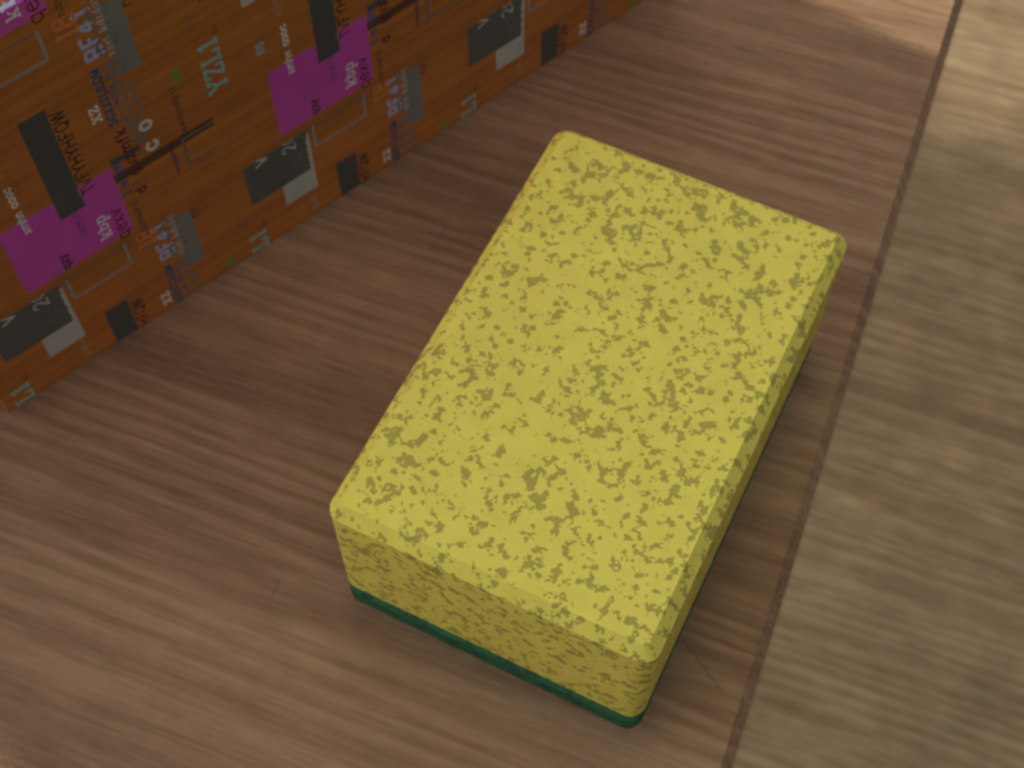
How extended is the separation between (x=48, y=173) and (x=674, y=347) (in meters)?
0.107

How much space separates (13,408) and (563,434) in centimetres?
11.3

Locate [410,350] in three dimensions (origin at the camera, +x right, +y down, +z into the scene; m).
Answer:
(-0.020, -0.007, 0.280)

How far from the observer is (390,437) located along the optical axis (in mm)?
227

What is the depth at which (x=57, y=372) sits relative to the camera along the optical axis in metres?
0.273

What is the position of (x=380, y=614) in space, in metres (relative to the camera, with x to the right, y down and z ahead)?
(-0.023, 0.041, 0.253)

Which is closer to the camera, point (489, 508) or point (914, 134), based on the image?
point (489, 508)

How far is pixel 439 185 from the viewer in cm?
29.9

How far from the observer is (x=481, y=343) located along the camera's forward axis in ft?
0.775

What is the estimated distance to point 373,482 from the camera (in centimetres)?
22.4

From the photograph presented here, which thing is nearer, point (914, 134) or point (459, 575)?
point (459, 575)

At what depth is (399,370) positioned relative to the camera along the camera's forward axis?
10.92 inches

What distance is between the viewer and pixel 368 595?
24.9 cm

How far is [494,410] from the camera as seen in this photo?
0.230 m

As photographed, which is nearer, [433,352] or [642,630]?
[642,630]

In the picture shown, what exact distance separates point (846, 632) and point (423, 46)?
85.6 centimetres

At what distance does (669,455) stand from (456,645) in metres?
0.053
